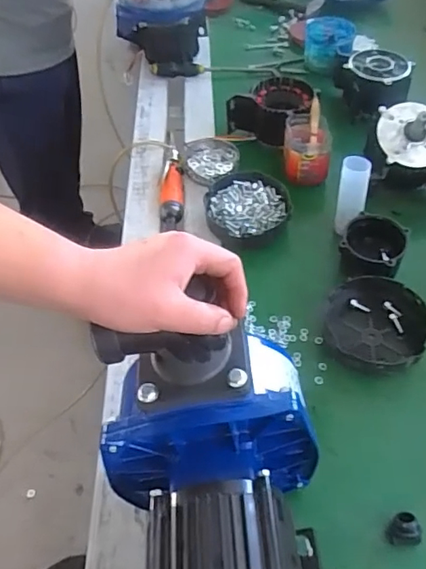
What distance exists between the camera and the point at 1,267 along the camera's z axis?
0.371m

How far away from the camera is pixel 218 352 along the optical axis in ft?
1.506

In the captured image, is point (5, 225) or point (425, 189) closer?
point (5, 225)

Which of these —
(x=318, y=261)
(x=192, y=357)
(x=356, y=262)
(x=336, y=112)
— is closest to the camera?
(x=192, y=357)

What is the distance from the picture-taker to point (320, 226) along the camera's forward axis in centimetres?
86.8

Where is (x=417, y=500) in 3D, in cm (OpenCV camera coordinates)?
(24.0, 25.1, 59.4)

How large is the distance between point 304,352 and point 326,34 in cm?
76.0

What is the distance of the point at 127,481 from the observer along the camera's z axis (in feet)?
1.745

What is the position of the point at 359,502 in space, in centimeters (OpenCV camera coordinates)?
(17.2, 25.1, 59.9)

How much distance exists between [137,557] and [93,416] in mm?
894

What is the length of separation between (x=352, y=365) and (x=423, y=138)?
403 millimetres

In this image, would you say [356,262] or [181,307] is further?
[356,262]

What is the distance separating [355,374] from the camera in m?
0.690

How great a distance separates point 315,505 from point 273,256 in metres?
0.390

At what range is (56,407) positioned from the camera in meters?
1.480

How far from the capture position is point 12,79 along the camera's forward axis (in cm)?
112.6

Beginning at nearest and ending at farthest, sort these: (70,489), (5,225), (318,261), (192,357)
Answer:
1. (5,225)
2. (192,357)
3. (318,261)
4. (70,489)

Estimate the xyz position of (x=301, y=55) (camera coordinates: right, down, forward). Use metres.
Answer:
(0.208, -0.542, 1.156)

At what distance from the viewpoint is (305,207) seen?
0.884 metres

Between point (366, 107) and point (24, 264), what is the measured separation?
2.657 ft

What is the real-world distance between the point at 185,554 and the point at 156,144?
0.766m

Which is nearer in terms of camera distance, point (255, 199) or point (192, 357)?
point (192, 357)

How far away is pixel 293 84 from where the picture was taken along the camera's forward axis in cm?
96.9
